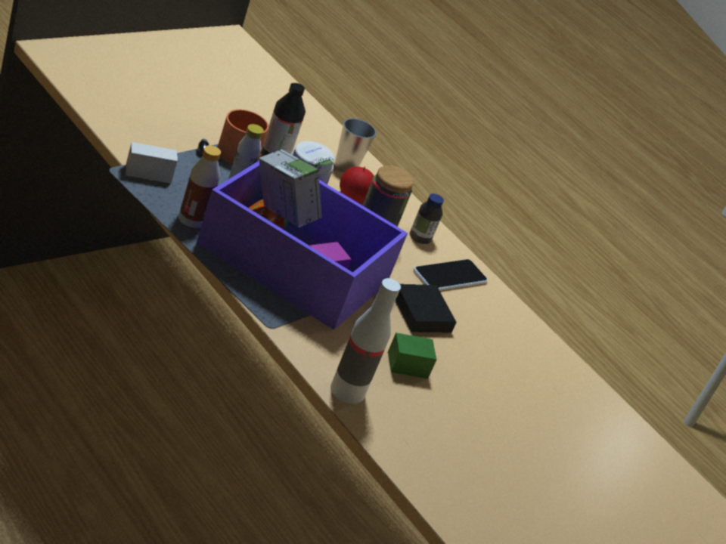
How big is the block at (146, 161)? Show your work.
Real size ≈ 8.9 cm
Edges: (127, 158), (175, 167)
Size in pixels = sqrt((175 - 127)^2 + (167 - 158)^2) = 49 px
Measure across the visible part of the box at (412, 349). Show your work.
Real size ≈ 6.6 cm
Edges: (408, 374), (415, 336)
Size in pixels = sqrt((415 - 408)^2 + (374 - 336)^2) = 39 px
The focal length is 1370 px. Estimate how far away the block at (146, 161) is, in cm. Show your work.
Distance = focal length * real size / size in pixels = 1370 * 8.9 / 49 = 248.8 cm
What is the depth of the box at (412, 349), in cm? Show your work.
Distance = focal length * real size / size in pixels = 1370 * 6.6 / 39 = 231.8 cm
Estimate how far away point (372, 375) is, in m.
2.217
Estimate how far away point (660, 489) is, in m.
2.311
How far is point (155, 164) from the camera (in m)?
2.536
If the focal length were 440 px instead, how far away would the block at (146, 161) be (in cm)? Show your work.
Distance = focal length * real size / size in pixels = 440 * 8.9 / 49 = 79.9 cm
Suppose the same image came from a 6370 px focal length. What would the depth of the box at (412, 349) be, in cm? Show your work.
Distance = focal length * real size / size in pixels = 6370 * 6.6 / 39 = 1078.0 cm
